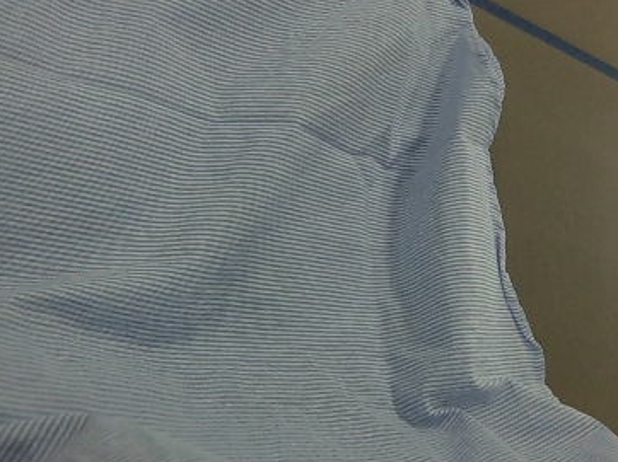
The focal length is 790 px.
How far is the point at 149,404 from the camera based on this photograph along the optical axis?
349 millimetres

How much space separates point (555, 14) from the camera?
608 mm

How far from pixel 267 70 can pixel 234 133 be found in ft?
0.138

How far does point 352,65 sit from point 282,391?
0.190m

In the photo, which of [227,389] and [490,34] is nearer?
[227,389]

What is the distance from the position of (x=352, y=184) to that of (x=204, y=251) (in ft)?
0.346

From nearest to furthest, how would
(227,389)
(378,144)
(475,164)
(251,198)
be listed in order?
1. (227,389)
2. (251,198)
3. (378,144)
4. (475,164)

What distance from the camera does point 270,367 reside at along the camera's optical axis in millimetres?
404

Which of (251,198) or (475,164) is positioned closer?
(251,198)

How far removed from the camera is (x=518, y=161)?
55.9 centimetres

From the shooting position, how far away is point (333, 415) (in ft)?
1.357

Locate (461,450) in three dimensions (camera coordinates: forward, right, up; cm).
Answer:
(42.2, 8.2, -11.8)

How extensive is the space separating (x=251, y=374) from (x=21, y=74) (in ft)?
0.576

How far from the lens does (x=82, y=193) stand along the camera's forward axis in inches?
14.19

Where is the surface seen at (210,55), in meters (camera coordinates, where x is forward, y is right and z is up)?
(0.407, -0.050, 0.089)

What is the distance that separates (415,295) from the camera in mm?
466

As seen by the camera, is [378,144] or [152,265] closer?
[152,265]

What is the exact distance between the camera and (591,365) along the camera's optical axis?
589 millimetres

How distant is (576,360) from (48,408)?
40.2 centimetres

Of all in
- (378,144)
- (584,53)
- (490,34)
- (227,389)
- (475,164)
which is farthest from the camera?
(584,53)

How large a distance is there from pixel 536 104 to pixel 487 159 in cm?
8.6

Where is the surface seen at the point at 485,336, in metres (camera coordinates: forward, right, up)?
(0.467, 0.105, -0.063)

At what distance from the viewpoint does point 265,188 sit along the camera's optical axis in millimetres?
420
